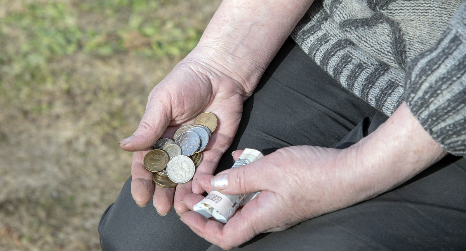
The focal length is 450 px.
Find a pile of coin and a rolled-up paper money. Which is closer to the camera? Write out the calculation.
Pile of coin: at (180, 152), depth: about 42.3 cm
Rolled-up paper money: at (227, 201), depth: about 34.5 cm
Compare the depths: 34.5 < 42.3
Closer: rolled-up paper money
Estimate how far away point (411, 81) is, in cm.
29.3
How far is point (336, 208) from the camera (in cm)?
32.4
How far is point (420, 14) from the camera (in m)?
0.35
